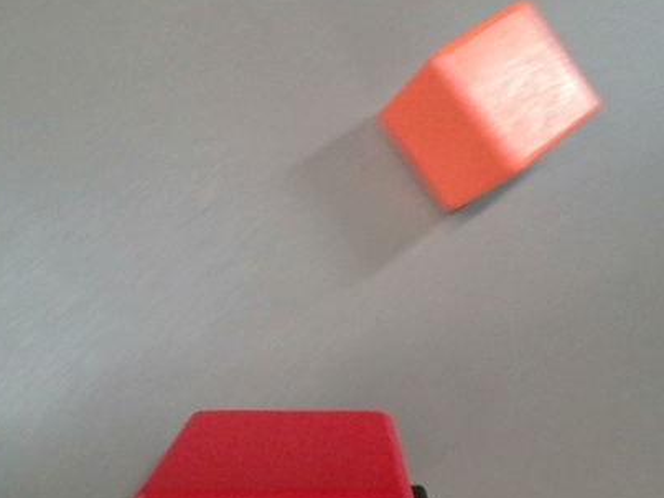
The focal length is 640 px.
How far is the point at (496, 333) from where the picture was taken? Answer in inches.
Roughly 9.8 in from the viewpoint.
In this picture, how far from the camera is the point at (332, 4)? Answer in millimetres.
I'd estimate 259 mm.
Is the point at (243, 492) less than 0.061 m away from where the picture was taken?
No.
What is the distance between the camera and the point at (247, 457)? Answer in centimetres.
It's roughly 12.7 cm from the lens.
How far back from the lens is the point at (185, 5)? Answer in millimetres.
About 237 mm.
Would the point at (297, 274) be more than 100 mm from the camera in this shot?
Yes.
